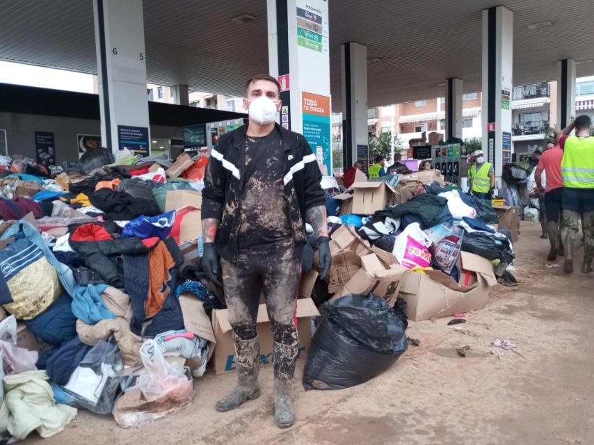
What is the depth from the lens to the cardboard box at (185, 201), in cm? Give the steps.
Edge pixels: (165, 200), (201, 199)
Real size parallel to the image plane: about 34.8 cm
Size in pixels = sqrt((201 - 165)^2 + (200 - 199)^2) = 36 px
Focal length: about 460 px
Depth = focal length * real size / size in pixels = 460 * 34.8 / 36 = 444.7 cm
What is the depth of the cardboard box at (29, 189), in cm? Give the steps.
Edge pixels: (14, 188), (41, 188)
Real size parallel to the image plane: about 31.1 cm
Size in pixels = 41 - 14 = 27 px
Depth = focal length * real size / size in pixels = 460 * 31.1 / 27 = 529.9 cm
